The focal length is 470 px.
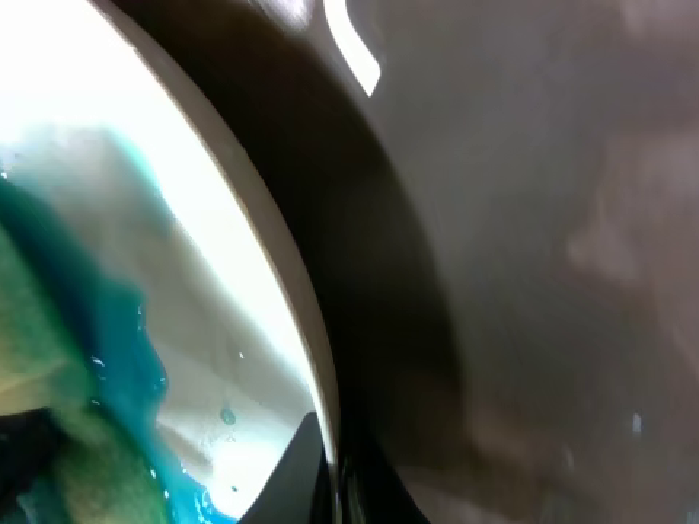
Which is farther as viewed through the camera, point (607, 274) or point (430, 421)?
point (430, 421)

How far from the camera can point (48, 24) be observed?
0.084m

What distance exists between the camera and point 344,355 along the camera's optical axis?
8.8 cm

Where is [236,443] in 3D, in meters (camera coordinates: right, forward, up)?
(-0.026, 0.108, -0.042)

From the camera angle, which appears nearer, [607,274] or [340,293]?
[607,274]

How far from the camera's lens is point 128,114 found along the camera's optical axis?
84 mm

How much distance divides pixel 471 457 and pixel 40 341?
0.099 metres

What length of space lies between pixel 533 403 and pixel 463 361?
12 mm

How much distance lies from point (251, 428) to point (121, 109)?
0.070m

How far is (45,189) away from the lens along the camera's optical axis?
102mm

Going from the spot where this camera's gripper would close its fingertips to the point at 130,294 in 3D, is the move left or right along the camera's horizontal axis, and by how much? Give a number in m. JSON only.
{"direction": "left", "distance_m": 0.046}

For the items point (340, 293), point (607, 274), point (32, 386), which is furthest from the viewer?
point (32, 386)

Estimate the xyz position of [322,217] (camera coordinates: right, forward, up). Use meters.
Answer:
(-0.005, 0.079, 0.007)

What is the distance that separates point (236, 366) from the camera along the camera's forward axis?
0.099 meters

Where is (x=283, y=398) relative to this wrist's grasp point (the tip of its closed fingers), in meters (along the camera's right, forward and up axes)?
(-0.011, 0.001, 0.007)

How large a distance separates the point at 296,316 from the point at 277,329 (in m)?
0.014

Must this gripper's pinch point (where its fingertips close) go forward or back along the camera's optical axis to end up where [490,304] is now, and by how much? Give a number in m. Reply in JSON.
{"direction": "back", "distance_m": 0.024}

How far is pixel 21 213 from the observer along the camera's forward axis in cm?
10.8

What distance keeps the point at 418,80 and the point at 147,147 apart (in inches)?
2.02

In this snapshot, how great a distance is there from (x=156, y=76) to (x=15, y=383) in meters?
0.081

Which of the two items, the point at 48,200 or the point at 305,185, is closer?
the point at 305,185

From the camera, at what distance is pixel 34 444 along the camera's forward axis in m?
0.117

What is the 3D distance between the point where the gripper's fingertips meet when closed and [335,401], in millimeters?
14

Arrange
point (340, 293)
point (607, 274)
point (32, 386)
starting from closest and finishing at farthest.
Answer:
point (607, 274) → point (340, 293) → point (32, 386)

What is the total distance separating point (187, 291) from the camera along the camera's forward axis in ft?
0.317

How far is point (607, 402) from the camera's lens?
0.221 feet

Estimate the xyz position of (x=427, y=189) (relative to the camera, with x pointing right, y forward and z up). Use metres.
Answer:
(0.011, 0.069, 0.010)
